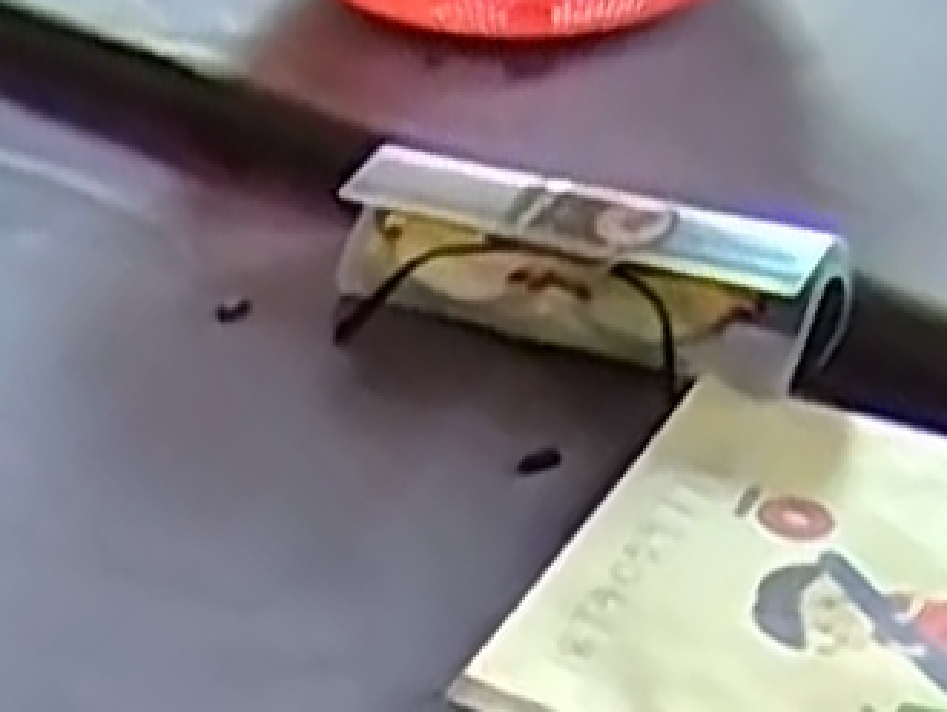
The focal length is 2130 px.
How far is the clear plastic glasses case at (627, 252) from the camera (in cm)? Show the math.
Edges: (349, 229), (850, 318)
True span ~ 14.9 cm
Apparent span = sqrt((850 - 349)**2 + (318 - 229)**2) = 509 px
Depth = focal length * true span / apparent span = 2130 * 14.9 / 509 = 62.4 cm
